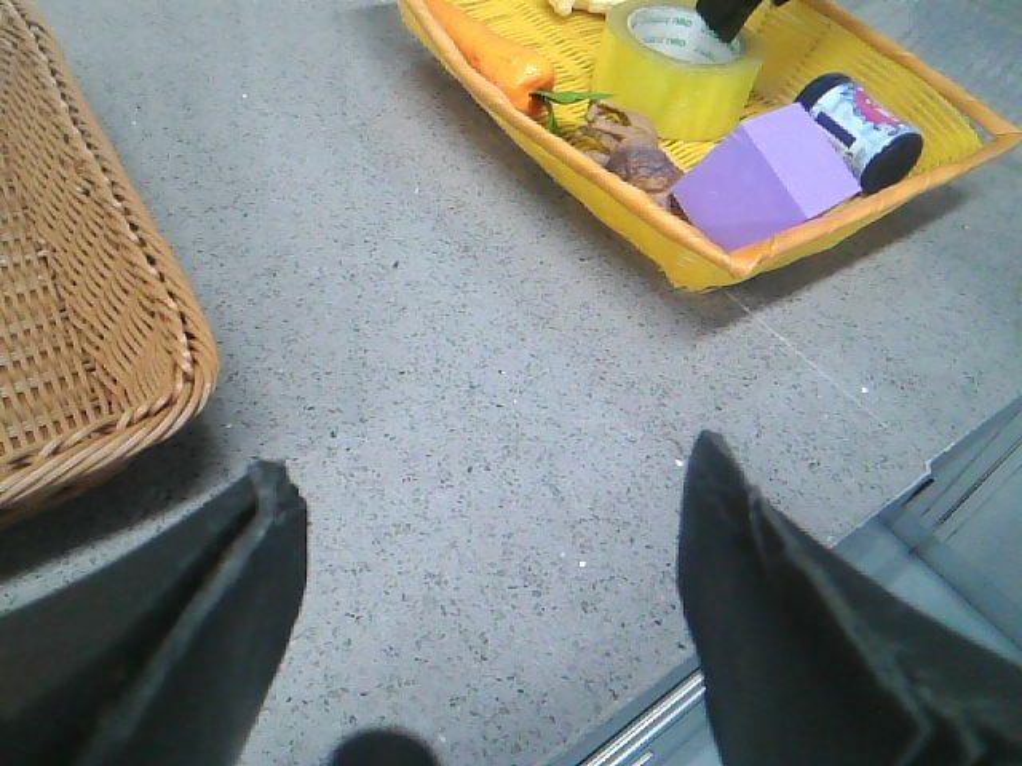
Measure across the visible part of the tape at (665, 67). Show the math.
Actual span ≈ 10.5 cm
Opposite edges: (602, 39), (746, 100)
Span in the image = √((746 - 602)² + (100 - 39)²) = 156 px
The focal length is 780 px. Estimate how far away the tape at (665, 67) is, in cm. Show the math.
Depth = focal length · actual span / span in the image = 780 · 10.5 / 156 = 52.5 cm
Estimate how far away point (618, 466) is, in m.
0.350
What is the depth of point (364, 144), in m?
0.497
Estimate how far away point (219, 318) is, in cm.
38.1
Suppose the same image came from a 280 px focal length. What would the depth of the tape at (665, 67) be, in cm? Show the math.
Depth = focal length · actual span / span in the image = 280 · 10.5 / 156 = 18.8 cm
